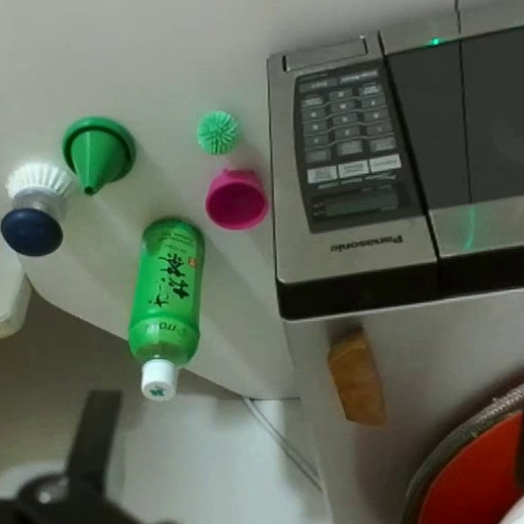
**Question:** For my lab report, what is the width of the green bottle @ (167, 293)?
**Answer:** My estimate is 2.5 inches.

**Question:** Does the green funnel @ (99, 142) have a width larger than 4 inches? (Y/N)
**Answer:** N

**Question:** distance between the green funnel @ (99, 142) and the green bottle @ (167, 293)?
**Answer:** Roughly 6.0 inches in a straight line.

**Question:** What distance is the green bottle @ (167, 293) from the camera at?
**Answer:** It's about 27.4 inches away.

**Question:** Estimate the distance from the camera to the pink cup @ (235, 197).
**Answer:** The depth is 28.0 inches.

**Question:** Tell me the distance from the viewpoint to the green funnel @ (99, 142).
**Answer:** Roughly 26.8 inches.

